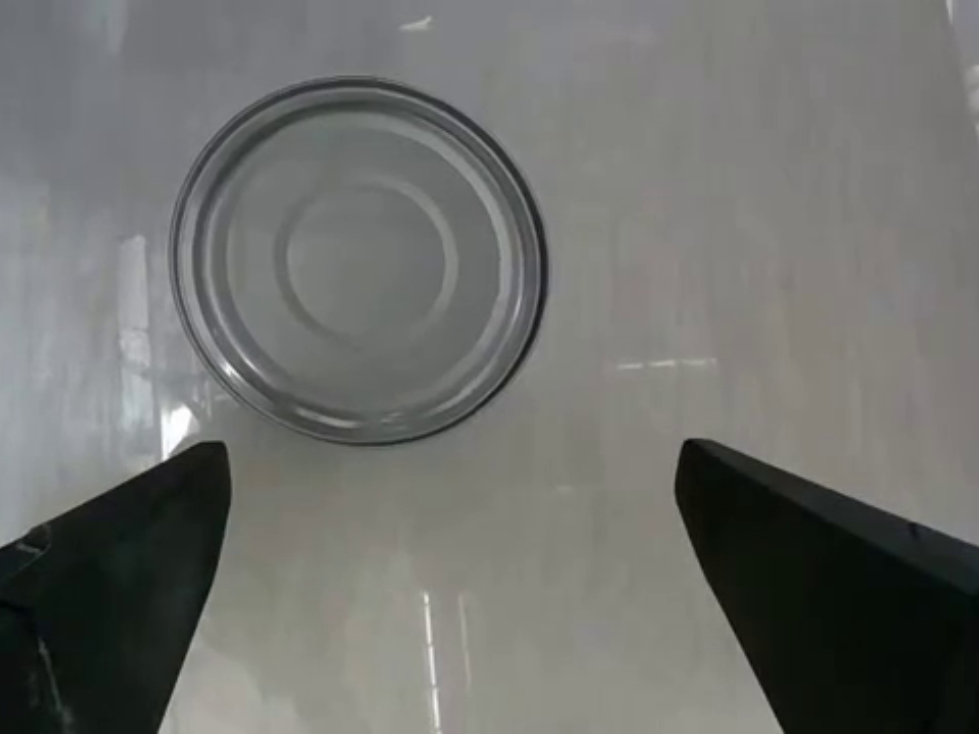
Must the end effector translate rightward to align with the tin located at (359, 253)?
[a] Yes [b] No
b

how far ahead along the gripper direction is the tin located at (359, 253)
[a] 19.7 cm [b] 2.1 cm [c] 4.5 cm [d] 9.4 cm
d

